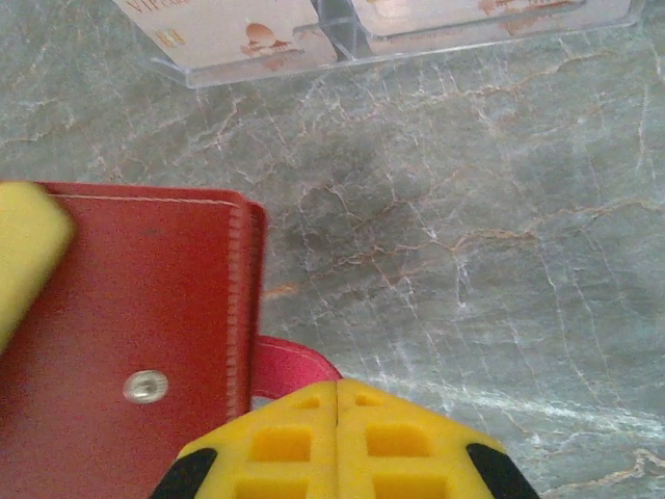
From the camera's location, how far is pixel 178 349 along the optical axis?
10.6 centimetres

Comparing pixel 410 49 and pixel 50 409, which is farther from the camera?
pixel 410 49

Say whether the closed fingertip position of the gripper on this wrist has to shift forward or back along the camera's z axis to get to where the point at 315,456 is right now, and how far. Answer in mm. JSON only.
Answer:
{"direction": "back", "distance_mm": 32}

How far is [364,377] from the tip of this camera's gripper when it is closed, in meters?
0.104

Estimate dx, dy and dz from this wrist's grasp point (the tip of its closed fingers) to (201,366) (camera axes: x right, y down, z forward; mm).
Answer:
(-36, -3, 14)

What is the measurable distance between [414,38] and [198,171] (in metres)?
0.131

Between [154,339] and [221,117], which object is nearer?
[154,339]

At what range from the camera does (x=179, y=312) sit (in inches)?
4.14

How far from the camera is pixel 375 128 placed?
0.173 metres

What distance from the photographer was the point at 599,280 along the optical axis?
14.3 centimetres

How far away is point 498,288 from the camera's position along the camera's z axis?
0.159 metres

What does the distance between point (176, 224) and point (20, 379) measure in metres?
0.056

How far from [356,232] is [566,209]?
3.28 inches

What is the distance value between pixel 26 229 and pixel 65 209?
1.0cm

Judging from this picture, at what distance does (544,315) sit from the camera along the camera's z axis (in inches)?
6.01

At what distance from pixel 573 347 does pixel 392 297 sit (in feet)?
0.236

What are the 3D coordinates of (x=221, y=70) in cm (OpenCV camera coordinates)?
(-5.8, -8.9, 20.5)

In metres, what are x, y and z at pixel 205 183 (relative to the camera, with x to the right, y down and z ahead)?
(-0.072, -0.034, 0.221)

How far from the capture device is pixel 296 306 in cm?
20.5

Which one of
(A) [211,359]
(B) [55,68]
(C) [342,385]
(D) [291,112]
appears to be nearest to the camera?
(C) [342,385]

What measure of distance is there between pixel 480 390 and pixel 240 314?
11.3 centimetres

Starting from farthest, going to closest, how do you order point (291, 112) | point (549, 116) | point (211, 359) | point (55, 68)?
point (55, 68), point (291, 112), point (549, 116), point (211, 359)

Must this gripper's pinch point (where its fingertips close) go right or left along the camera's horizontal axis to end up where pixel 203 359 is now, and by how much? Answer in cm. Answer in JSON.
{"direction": "left", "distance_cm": 3.6}

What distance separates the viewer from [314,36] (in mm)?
164

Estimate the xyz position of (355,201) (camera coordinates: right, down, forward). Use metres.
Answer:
(0.009, -0.020, 0.182)

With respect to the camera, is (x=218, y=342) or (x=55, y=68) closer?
(x=218, y=342)

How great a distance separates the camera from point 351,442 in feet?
0.213
